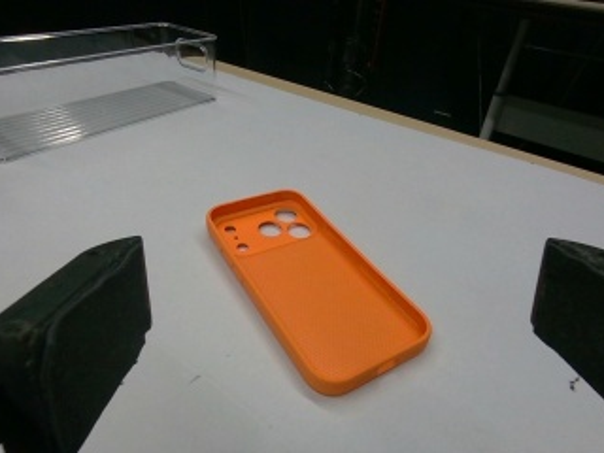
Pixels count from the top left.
Prompt: Tell me how far into the scene the spot at pixel 506,408 sits, measured from the camera. [centimetres] Roughly is fine.
Response: 19 centimeters

Prompt: Tell me how far into the scene the spot at pixel 495,50 sits, measured from the camera. [centimetres] Roughly is fine.
Response: 163 centimeters

Prompt: Tell me how far into the scene the spot at pixel 185,385 sits, measured from the camera. [centimetres] Roughly is fine.
Response: 19 centimeters

Prompt: Tell me how far into the scene the spot at pixel 463,234 sits, measured from the camera. [centimetres] Roughly is fine.
Response: 31 centimeters

Prompt: Tell me how far into the scene the spot at pixel 55,85 sits, measured from the camera. [centimetres] Roughly is fine.
Response: 34 centimeters

Prompt: Tell me how far into the scene the spot at pixel 476,416 sits, measured from the camera. [centimetres] Roughly is fine.
Response: 19 centimeters

Prompt: How much distance separates the camera from the spot at pixel 89,359? [centimetres] Roughly is fine.
Response: 6 centimeters

